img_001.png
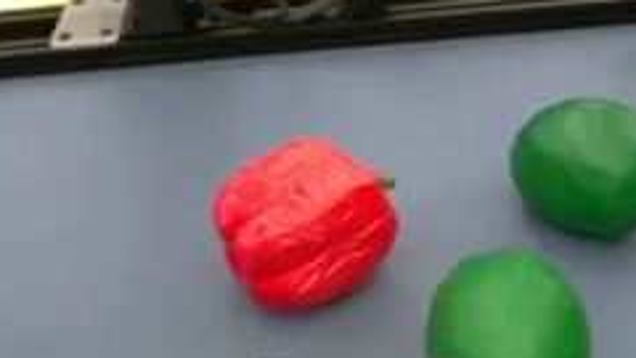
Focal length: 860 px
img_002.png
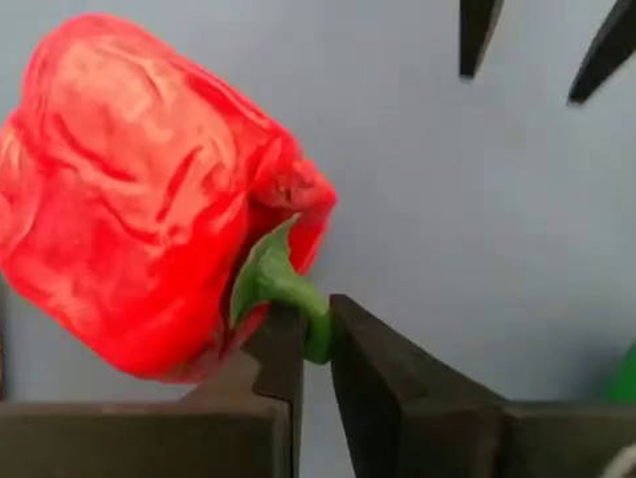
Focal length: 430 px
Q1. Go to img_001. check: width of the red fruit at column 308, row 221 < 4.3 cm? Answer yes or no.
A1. no

